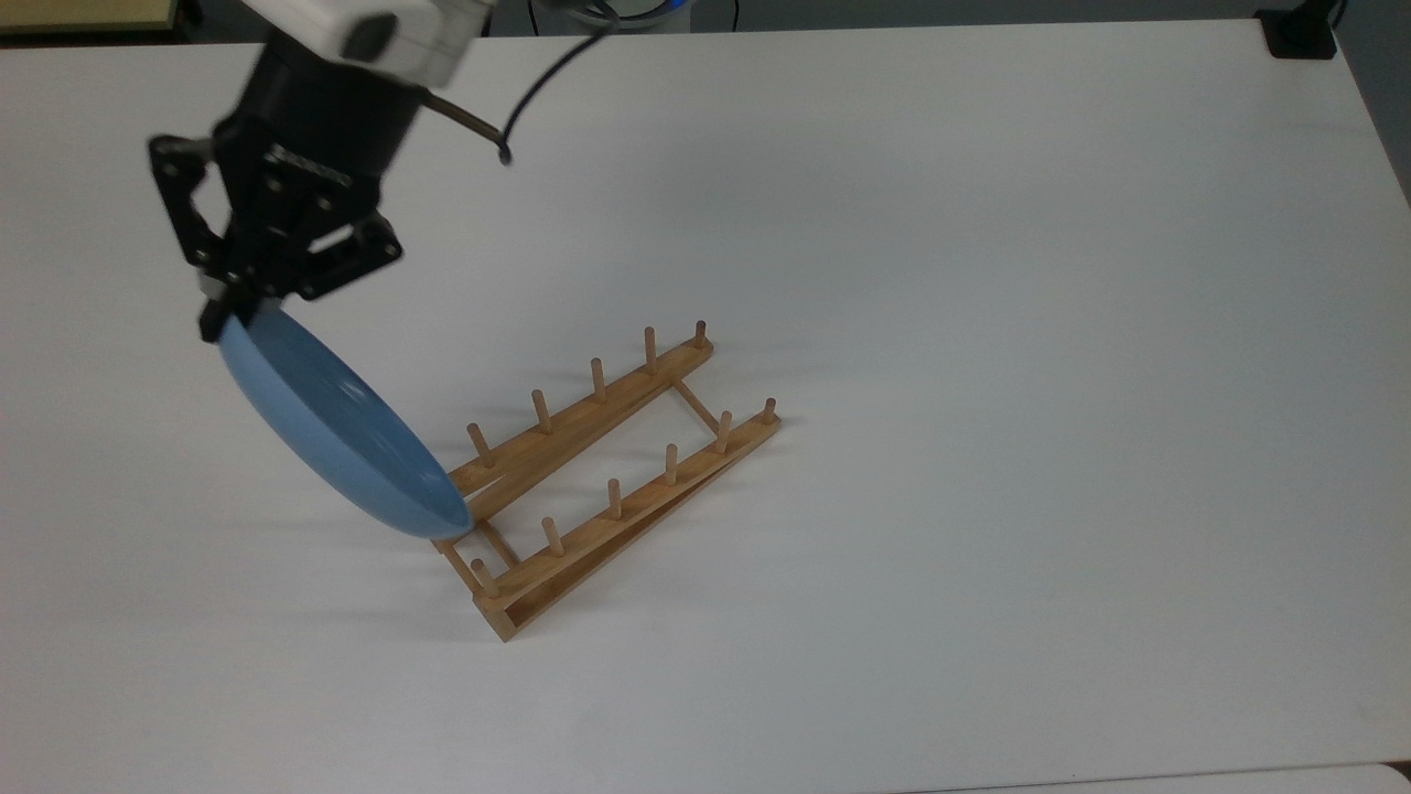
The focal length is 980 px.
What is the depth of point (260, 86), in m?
0.451
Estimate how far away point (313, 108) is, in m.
0.447
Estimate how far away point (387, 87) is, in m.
0.457
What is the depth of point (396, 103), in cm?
46.1
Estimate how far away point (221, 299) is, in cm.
51.0
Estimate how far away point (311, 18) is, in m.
0.384
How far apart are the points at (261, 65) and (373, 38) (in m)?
0.077
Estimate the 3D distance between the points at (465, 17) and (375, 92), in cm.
5.4
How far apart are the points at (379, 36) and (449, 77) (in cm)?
5.8
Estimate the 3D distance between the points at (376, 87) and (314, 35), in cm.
6.3
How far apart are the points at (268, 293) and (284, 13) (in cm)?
17.2
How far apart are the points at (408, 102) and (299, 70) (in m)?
0.049
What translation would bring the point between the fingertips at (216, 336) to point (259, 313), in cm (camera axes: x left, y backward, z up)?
-2.5, 0.5, 1.2
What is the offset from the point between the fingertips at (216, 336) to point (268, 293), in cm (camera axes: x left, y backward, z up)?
-3.5, 1.5, 2.2
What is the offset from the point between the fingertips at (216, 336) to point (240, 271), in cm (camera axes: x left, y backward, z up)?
-2.6, 2.8, 3.1
